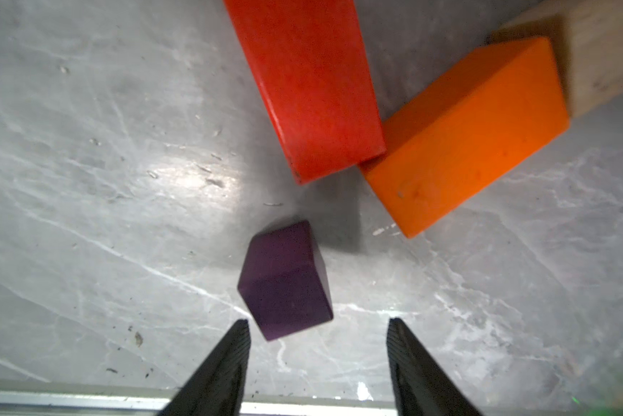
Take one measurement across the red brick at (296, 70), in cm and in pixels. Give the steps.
True size ≈ 2.9 cm
Opposite edges: (257, 85), (364, 45)
Size in the image = √((364 - 257)² + (85 - 45)²) = 114 px
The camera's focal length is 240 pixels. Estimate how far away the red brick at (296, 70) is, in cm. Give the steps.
Distance from the camera = focal length × true size / size in the image = 240 × 2.9 / 114 = 6.1 cm
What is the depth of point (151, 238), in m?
0.108
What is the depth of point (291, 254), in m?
0.092
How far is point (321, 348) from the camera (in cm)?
14.5
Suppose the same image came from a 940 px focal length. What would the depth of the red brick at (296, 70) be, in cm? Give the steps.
Distance from the camera = focal length × true size / size in the image = 940 × 2.9 / 114 = 23.9 cm
